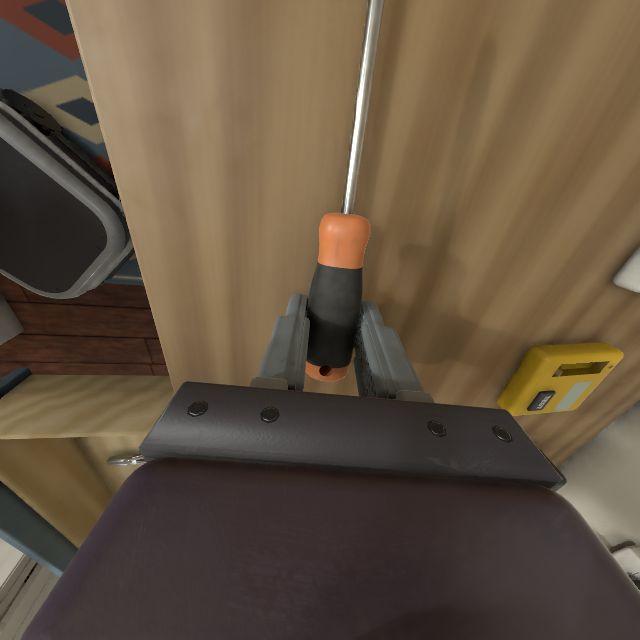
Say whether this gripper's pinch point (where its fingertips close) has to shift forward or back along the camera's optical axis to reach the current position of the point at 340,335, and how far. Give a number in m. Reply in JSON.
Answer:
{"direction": "back", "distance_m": 0.020}

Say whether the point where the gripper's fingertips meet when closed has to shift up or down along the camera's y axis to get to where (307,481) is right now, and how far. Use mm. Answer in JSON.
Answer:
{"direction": "down", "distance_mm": 34}

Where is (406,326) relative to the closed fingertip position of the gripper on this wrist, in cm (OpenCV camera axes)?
(7.1, 0.8, 5.9)

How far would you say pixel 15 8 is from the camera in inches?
23.61

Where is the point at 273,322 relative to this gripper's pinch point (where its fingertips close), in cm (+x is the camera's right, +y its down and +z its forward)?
(-4.6, 0.4, 4.1)

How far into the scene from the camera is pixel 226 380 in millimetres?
222

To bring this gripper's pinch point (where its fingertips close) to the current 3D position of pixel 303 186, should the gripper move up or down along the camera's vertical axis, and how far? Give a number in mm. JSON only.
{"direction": "up", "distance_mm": 81}

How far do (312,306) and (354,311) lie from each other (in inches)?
0.92

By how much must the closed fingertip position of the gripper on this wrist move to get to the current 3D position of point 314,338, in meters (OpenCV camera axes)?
(-0.011, 0.013, -0.016)

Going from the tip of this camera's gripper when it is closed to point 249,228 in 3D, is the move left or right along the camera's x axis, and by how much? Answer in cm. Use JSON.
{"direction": "left", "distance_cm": 5.4}

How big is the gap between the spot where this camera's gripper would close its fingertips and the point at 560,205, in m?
0.186

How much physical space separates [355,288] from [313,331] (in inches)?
1.35

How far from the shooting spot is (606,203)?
0.173m

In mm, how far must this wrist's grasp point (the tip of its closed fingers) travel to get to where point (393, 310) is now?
74

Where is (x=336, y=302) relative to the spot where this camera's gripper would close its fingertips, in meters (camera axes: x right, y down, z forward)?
(0.001, -0.007, -0.029)

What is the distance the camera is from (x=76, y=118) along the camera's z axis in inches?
28.22

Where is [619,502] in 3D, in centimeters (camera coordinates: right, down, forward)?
(45.4, 27.6, 35.5)

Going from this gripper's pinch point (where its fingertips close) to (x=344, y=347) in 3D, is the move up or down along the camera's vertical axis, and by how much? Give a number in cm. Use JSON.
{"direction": "down", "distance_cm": 1.8}

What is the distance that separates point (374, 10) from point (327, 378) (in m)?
0.162

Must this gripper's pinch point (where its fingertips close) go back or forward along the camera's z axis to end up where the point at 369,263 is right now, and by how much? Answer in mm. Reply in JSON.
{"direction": "forward", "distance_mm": 23}
